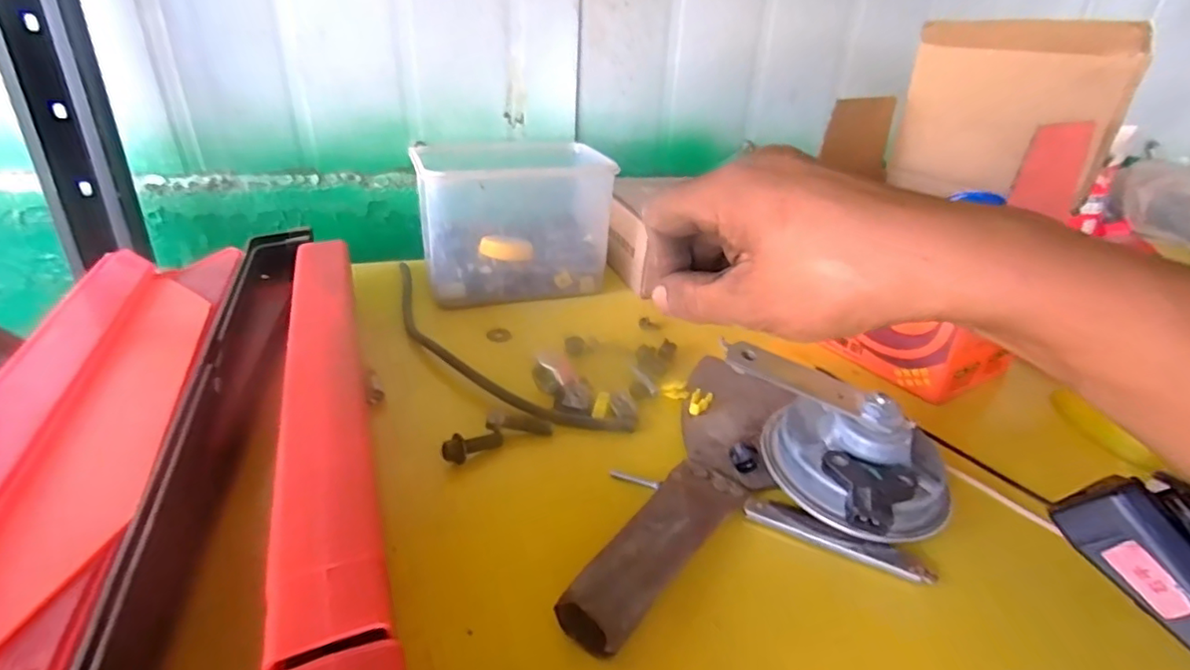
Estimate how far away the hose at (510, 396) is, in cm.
41.1
